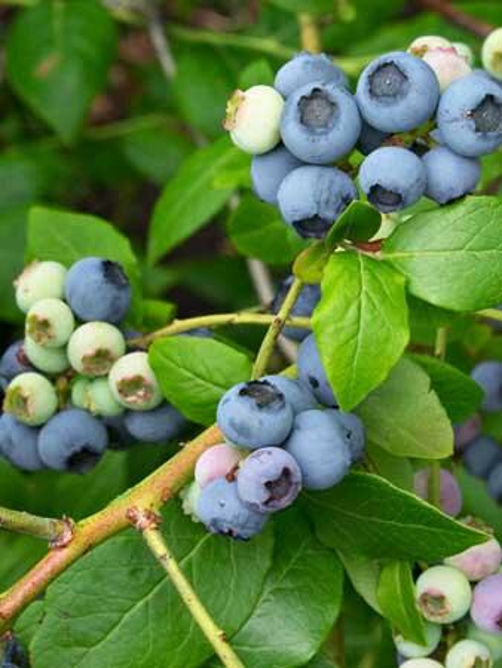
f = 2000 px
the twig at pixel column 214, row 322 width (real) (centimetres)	0.2
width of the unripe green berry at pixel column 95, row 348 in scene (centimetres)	1.2
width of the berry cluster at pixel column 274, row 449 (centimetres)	3.3
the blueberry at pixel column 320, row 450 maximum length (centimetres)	1.4
